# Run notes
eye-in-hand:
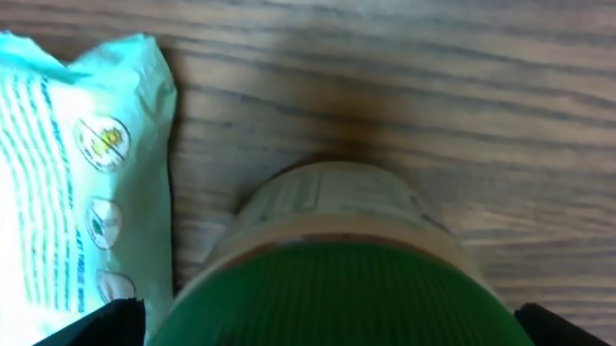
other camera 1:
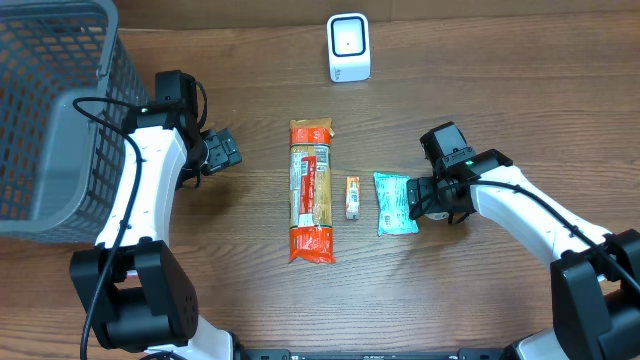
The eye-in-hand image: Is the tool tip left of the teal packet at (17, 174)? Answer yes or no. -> no
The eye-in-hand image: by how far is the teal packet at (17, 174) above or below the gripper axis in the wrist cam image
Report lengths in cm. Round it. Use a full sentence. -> In tool coordinates, the vertical delta from the gripper's pointing axis to the teal packet at (17, 174) is 3 cm up.
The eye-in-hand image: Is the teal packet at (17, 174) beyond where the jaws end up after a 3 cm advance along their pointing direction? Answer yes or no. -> no
